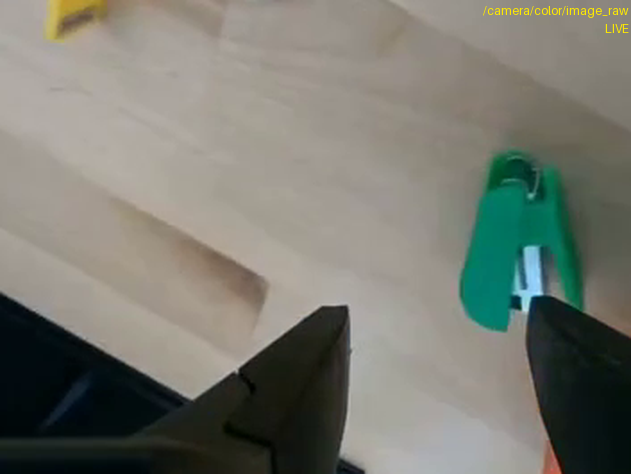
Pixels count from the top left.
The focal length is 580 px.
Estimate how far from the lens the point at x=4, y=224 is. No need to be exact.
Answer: 224 mm.
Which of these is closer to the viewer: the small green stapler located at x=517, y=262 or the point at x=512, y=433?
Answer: The small green stapler located at x=517, y=262.
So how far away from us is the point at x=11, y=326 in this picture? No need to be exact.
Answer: 267 mm.
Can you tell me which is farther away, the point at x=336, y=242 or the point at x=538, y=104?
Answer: The point at x=336, y=242.
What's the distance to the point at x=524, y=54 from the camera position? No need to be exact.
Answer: 108 mm.
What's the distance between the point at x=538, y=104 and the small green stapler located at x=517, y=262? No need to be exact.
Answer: 33 mm.
